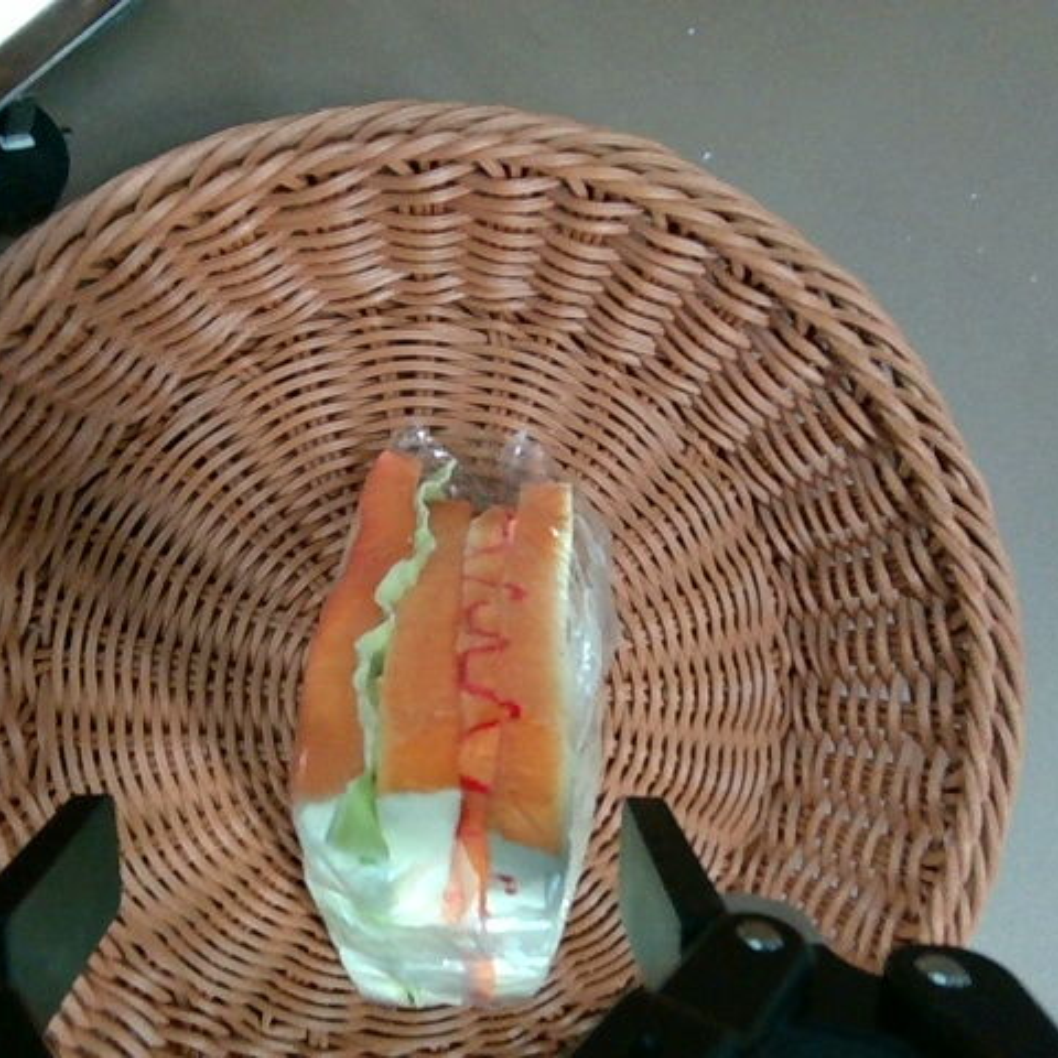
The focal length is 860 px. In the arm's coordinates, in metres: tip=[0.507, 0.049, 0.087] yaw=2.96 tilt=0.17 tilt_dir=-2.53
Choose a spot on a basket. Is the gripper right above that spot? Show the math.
Basket: pixel (84, 516)
Where the gripper would land: (376, 814)
Gap right in the image ≈ -0.072 m
Gap up in the image ≈ 0.056 m
Image right, in the arm's axes = (cos(yaw), sin(yaw)) = (cos(2.96), sin(2.96)) = (-0.984, 0.181)
Image up, in the arm's axes = (-sin(yaw), cos(yaw)) = (-0.181, -0.984)
Move = gap right × image right + gap up × image up = -0.072 × (-0.984, 0.181) + 0.056 × (-0.181, -0.984) = (0.061, -0.068) m
New position = tip + move = (0.507, 0.049) + (0.061, -0.068) = (0.568, -0.019) m
Length of the move = √(0.061² + (-0.068)²) = 0.091 m
Lined up (within 0.02 m)? 0.091 ≥ 0.02, so no
